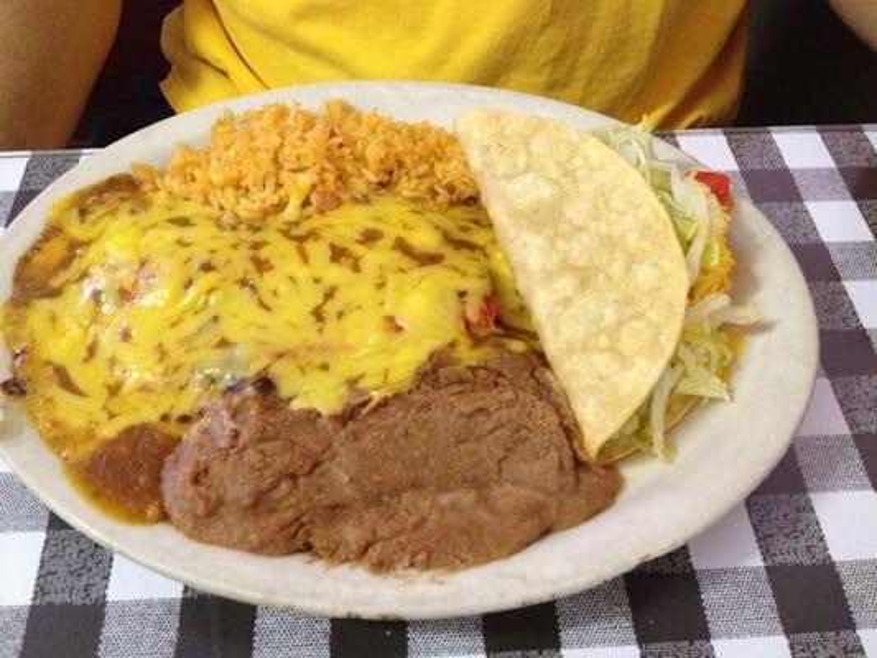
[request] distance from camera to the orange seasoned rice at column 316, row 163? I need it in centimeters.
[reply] Looks like 59.8 cm.
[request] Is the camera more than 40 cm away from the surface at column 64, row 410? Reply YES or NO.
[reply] YES
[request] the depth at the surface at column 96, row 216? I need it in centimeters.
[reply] Close to 59.4 cm.
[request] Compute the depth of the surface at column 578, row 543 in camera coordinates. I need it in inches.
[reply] 19.7 in.
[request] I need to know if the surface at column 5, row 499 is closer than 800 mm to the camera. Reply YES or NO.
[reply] YES
